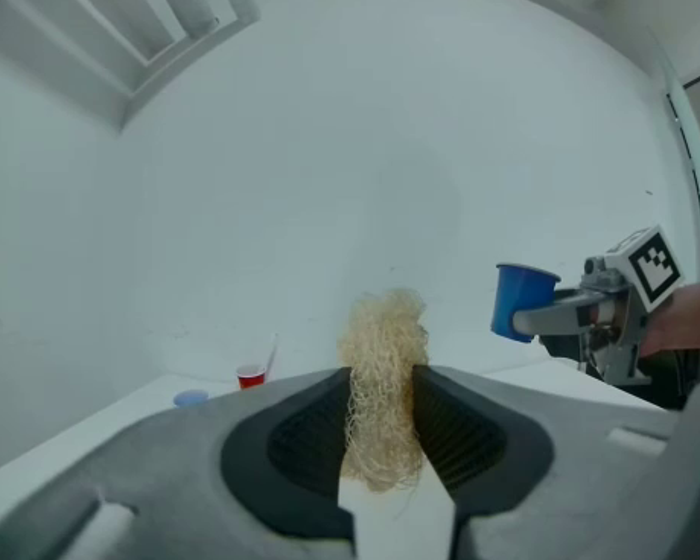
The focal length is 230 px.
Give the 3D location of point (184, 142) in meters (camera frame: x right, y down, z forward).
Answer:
(-0.536, -0.414, 0.583)

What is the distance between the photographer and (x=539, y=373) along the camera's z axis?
0.518 meters

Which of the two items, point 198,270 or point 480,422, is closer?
point 480,422

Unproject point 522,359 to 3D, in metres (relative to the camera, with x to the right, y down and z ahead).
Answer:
(0.525, 0.263, 0.579)

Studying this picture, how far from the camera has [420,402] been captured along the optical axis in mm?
103

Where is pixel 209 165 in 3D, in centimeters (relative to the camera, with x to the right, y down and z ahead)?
(-42.2, -32.3, 58.3)

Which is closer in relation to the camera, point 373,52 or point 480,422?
point 480,422

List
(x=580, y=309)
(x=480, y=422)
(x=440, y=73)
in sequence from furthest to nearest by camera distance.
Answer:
1. (x=440, y=73)
2. (x=580, y=309)
3. (x=480, y=422)

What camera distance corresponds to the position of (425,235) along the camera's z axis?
57.2 centimetres

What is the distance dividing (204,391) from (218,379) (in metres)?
0.069

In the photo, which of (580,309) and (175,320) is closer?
(580,309)

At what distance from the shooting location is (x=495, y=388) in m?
0.075

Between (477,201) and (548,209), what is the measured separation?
27.8 centimetres

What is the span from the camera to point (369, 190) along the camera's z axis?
1.870ft

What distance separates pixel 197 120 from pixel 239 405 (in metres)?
0.870

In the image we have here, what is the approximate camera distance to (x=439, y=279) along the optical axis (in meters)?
0.577

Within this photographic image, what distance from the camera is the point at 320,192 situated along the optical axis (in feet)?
1.888

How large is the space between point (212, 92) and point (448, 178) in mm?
813

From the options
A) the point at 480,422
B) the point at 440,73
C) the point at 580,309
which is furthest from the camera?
the point at 440,73

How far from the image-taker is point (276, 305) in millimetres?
596

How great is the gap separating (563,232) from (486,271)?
0.347 m

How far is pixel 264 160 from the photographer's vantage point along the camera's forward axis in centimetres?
57.6

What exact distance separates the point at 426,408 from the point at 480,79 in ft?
3.092
